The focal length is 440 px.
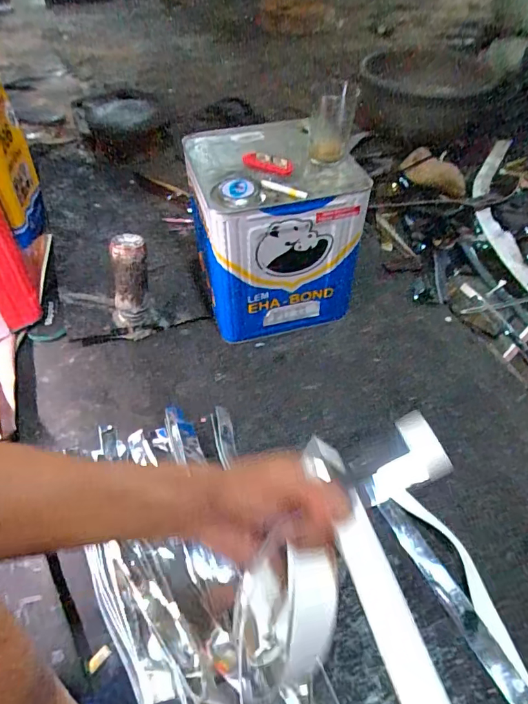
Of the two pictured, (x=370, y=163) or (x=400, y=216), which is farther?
(x=370, y=163)

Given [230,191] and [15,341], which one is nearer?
[230,191]

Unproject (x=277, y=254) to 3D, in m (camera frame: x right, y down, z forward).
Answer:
(0.020, -0.142, 0.642)

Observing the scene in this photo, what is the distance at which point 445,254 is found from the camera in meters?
0.905

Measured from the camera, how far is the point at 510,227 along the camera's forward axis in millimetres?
955

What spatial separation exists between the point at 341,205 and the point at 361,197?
3.0cm

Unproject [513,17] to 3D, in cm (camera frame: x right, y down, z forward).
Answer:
(74.7, -100.0, 132.7)

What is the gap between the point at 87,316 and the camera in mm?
777

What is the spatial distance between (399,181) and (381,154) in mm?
101

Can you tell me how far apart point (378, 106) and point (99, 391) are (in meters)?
0.934

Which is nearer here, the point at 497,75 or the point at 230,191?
the point at 230,191

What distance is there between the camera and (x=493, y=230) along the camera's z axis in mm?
951

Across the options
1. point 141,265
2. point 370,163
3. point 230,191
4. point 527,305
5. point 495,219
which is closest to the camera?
point 230,191

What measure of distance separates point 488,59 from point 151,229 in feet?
3.751

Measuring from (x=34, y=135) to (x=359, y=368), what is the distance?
1.254 meters

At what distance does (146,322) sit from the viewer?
0.758m

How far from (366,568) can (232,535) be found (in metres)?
0.092

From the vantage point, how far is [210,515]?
0.977 feet

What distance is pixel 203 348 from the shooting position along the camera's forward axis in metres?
0.772

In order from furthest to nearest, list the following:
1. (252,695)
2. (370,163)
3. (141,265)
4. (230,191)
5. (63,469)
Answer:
(370,163)
(141,265)
(230,191)
(252,695)
(63,469)

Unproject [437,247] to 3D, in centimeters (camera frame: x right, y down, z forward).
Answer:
(36.1, -21.6, 91.9)

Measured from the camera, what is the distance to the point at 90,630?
0.506 meters

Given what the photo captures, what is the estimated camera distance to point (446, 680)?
0.487 m
